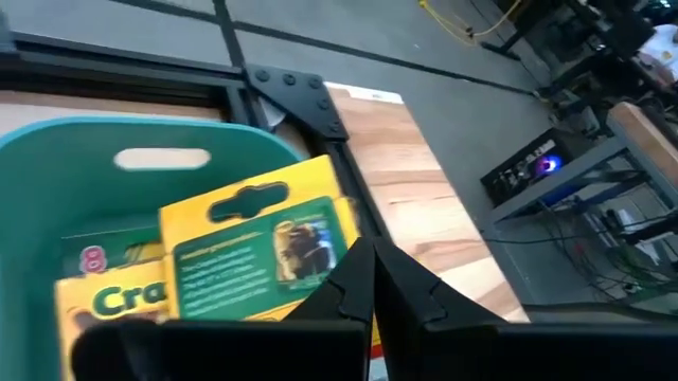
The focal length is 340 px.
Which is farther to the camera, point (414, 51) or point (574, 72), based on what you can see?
point (574, 72)

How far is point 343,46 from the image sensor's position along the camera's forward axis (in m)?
2.050

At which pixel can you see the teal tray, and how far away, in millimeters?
(64, 181), 115 millimeters

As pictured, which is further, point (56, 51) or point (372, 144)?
point (372, 144)

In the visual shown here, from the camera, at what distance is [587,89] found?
3.174 meters

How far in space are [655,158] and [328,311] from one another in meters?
1.316

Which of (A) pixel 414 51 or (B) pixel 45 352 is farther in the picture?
(A) pixel 414 51

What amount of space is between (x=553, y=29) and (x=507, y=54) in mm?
449

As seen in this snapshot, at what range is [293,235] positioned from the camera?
12.5 cm

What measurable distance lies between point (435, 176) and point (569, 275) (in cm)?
165.8

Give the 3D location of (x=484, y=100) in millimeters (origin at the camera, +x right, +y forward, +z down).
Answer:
(1140, 2688, -723)

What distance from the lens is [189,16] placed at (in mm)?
1559

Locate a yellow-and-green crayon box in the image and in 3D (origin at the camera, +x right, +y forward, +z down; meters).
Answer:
(263,254), at (-0.027, 0.123, 0.022)

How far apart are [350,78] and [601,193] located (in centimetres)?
162.9

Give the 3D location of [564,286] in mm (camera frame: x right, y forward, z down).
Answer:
(994, 1510, 415)

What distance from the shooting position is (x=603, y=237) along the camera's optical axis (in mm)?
1981

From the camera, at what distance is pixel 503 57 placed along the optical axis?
3628 millimetres

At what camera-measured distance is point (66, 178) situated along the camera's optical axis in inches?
4.51

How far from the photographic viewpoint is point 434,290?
69mm
